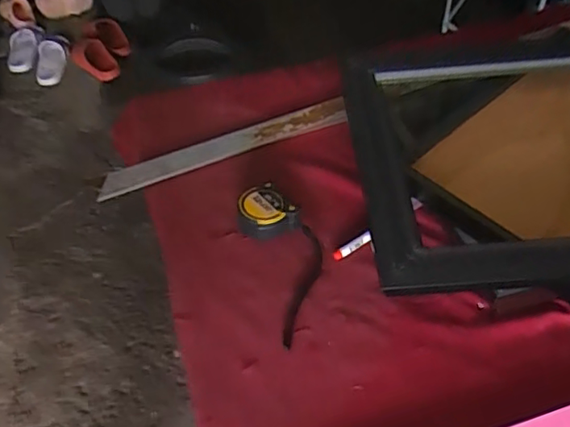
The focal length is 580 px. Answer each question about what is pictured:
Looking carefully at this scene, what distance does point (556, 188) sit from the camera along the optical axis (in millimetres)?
698

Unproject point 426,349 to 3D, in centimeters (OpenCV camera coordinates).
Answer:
(14.9, 14.3, 61.8)

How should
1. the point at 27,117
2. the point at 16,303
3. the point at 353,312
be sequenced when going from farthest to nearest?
the point at 27,117 > the point at 16,303 > the point at 353,312

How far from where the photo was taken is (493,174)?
0.701 meters

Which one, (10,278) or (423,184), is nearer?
(423,184)

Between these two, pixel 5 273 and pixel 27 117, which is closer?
pixel 5 273

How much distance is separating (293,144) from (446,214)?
23.4cm

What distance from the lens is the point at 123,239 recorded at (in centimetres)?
170.4

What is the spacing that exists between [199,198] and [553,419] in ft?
1.560

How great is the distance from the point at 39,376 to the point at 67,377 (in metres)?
0.066

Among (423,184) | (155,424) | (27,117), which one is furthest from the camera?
(27,117)

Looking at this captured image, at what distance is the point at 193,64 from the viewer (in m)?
2.257

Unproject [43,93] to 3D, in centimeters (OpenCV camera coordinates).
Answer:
(-96.8, -48.3, 231.2)

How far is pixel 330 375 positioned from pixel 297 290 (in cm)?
10.7

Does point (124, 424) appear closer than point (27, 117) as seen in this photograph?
Yes

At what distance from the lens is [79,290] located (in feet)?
5.204

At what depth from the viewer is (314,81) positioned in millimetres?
927

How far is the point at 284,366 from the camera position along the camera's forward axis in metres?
0.617

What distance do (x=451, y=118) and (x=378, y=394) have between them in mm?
374

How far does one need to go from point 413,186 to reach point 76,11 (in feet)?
7.093

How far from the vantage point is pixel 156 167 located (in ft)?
2.608

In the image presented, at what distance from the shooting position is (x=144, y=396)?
4.499 ft

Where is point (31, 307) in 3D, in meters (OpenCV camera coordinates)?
(-0.685, 0.254, 1.562)
